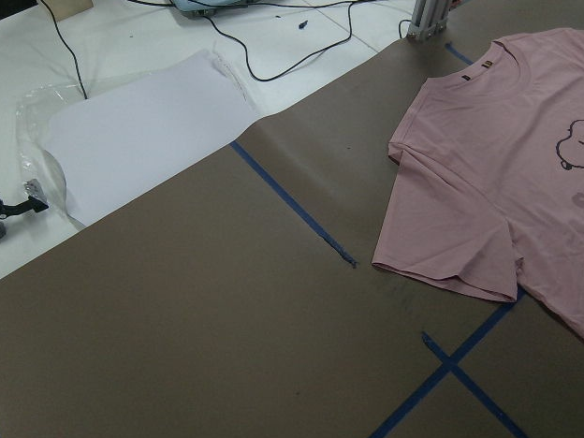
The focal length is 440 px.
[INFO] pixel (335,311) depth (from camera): 49 centimetres
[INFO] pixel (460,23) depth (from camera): 76 centimetres
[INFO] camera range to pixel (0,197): 70 centimetres
